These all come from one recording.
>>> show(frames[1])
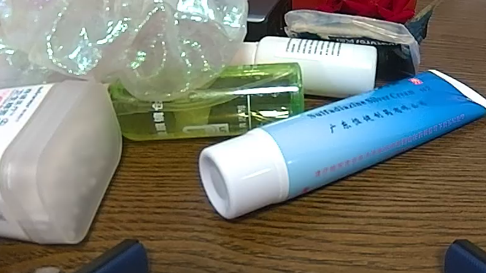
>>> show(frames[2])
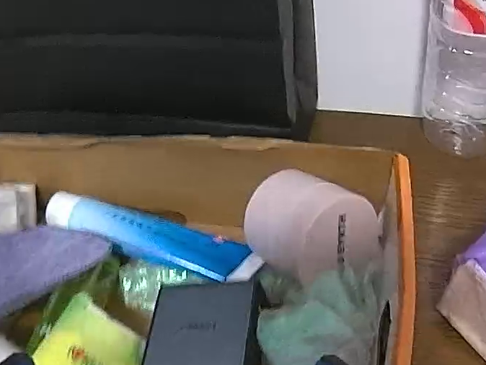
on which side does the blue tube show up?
left
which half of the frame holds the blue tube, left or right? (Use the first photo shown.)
right
